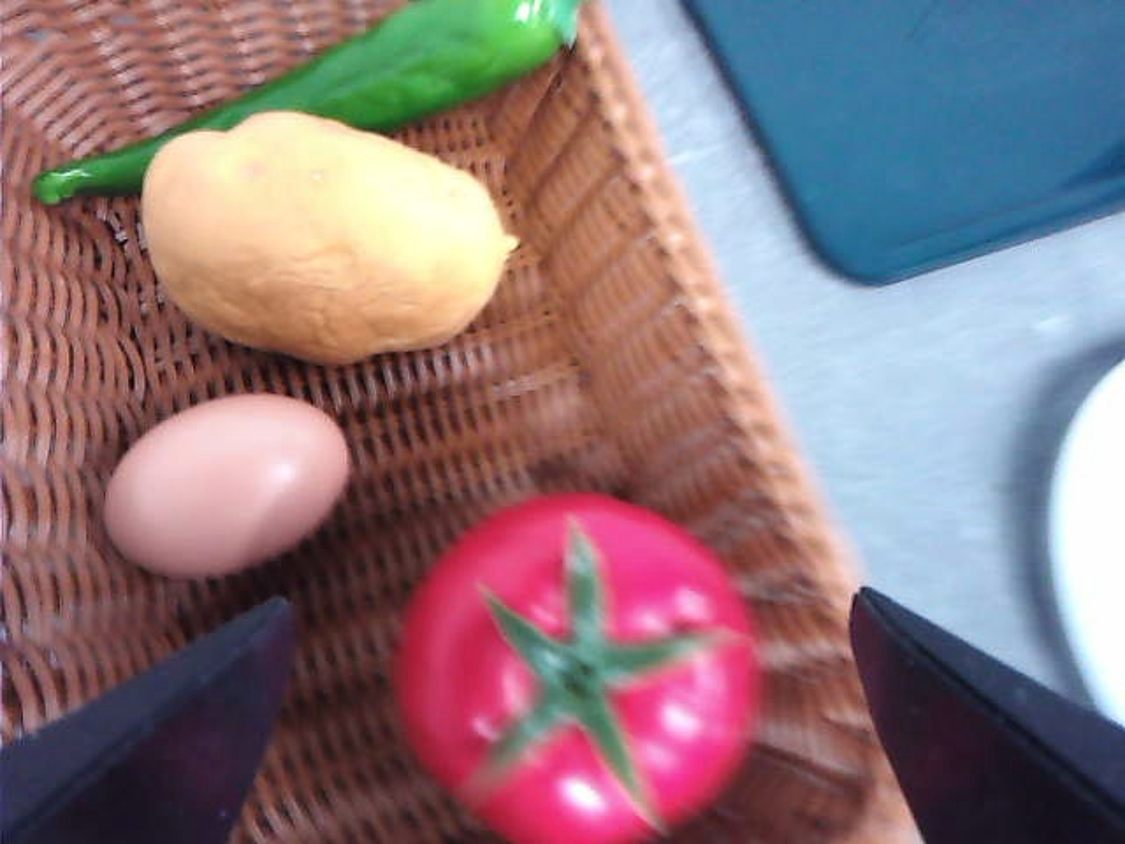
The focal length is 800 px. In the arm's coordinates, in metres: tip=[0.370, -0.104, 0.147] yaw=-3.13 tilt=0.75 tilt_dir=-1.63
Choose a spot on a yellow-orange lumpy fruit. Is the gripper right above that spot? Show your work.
Yellow-orange lumpy fruit: at (322, 234)
Where the gripper would land: (567, 649)
Offset right in the image ~ -0.061 m
Offset up in the image ~ 0.102 m
Image right, in the arm's axes = (cos(yaw), sin(yaw)) = (cos(-3.13), sin(-3.13)) = (-1.000, -0.012)
Image up, in the arm's axes = (-sin(yaw), cos(yaw)) = (0.012, -1.000)
Move = offset right * image right + offset up * image up = -0.061 * (-1.000, -0.012) + 0.102 * (0.012, -1.000) = (0.062, -0.101) m
Target = tip + move = (0.370, -0.104) + (0.062, -0.101) = (0.432, -0.205) m
Distance to move = sqrt(0.062**2 + (-0.101)**2) = 0.119 m
Lined up (within 0.02 m)? 0.119 >= 0.02, so no
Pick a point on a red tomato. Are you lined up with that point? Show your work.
Red tomato: at (579, 672)
Where the gripper would land: (567, 649)
Offset right in the image ~ 0.002 m
Offset up in the image ~ -0.004 m
Image right, in the arm's axes = (cos(yaw), sin(yaw)) = (cos(-3.13), sin(-3.13)) = (-1.000, -0.012)
Image up, in the arm's axes = (-sin(yaw), cos(yaw)) = (0.012, -1.000)
Move = offset right * image right + offset up * image up = 0.002 * (-1.000, -0.012) + (-0.004) * (0.012, -1.000) = (-0.002, 0.004) m
Target = tip + move = (0.370, -0.104) + (-0.002, 0.004) = (0.368, -0.100) m
Distance to move = sqrt((-0.002)**2 + 0.004**2) = 0.004 m
Lined up (within 0.02 m)? 0.004 < 0.02, so yes
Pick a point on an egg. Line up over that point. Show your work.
Egg: at (227, 484)
Where the gripper would land: (567, 649)
Offset right in the image ~ -0.083 m
Offset up in the image ~ 0.044 m
Image right, in the arm's axes = (cos(yaw), sin(yaw)) = (cos(-3.13), sin(-3.13)) = (-1.000, -0.012)
Image up, in the arm's axes = (-sin(yaw), cos(yaw)) = (0.012, -1.000)
Move = offset right * image right + offset up * image up = -0.083 * (-1.000, -0.012) + 0.044 * (0.012, -1.000) = (0.084, -0.043) m
Target = tip + move = (0.370, -0.104) + (0.084, -0.043) = (0.454, -0.147) m
Distance to move = sqrt(0.084**2 + (-0.043)**2) = 0.094 m
Lined up before moving (within 0.02 m)? 0.094 >= 0.02, so no
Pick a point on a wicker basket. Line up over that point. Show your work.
Wicker basket: at (667, 336)
Where the gripper would land: (567, 649)
Offset right in the image ~ 0.029 m
Offset up in the image ~ 0.088 m
Image right, in the arm's axes = (cos(yaw), sin(yaw)) = (cos(-3.13), sin(-3.13)) = (-1.000, -0.012)
Image up, in the arm's axes = (-sin(yaw), cos(yaw)) = (0.012, -1.000)
Move = offset right * image right + offset up * image up = 0.029 * (-1.000, -0.012) + 0.088 * (0.012, -1.000) = (-0.028, -0.088) m
Target = tip + move = (0.370, -0.104) + (-0.028, -0.088) = (0.342, -0.192) m
Distance to move = sqrt((-0.028)**2 + (-0.088)**2) = 0.092 m
Lined up before moving (within 0.02 m)? 0.092 >= 0.02, so no
